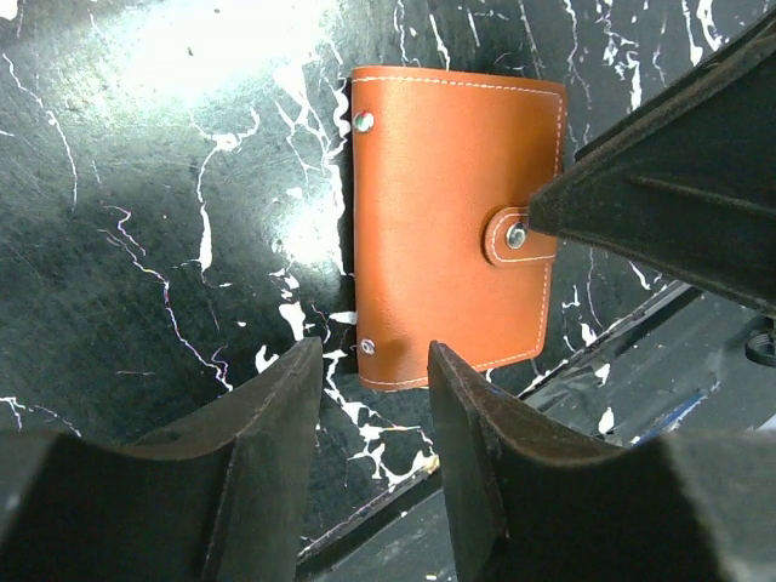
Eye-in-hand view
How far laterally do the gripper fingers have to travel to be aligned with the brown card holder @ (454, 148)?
right 2.6 centimeters
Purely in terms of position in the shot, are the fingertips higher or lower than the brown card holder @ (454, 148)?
lower
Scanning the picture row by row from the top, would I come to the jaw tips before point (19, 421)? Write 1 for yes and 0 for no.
1
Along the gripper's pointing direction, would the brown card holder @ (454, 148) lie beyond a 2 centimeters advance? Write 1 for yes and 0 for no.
1
